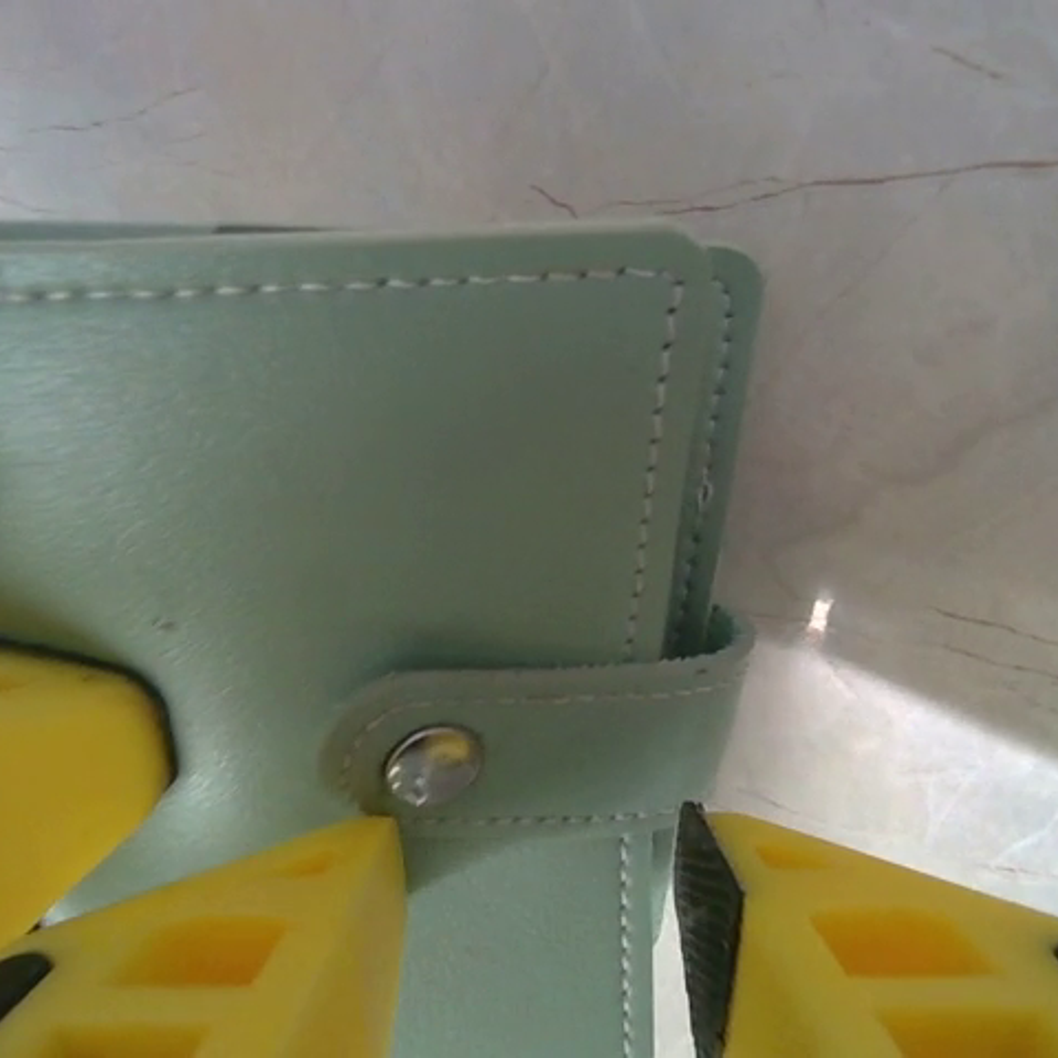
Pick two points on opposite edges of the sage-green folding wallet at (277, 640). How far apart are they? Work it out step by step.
True span ~ 7.4 cm
Edge pixels: (10, 639), (749, 642)
Span in the image = sqrt((749 - 10)**2 + (642 - 639)**2) = 739 px
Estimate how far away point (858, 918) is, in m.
0.069
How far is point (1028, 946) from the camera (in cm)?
6.2
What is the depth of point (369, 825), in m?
0.085
